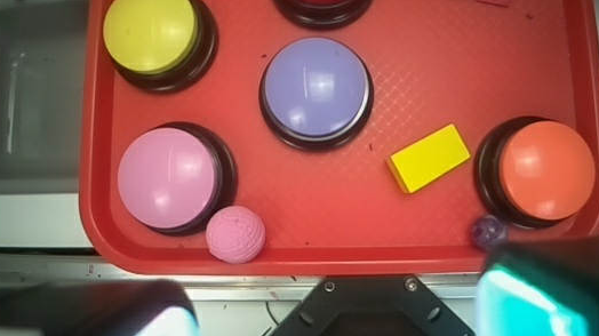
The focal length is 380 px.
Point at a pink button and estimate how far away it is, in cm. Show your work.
Pixel: (170, 178)
Opposite edges: (170, 127), (170, 233)
Apparent size = 233 - 127 = 106 px
Physical size: about 7.3 cm
Distance = focal length * physical size / apparent size = 380 * 7.3 / 106 = 26.2 cm
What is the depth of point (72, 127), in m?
0.292
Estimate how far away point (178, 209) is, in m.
0.253
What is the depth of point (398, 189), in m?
0.288
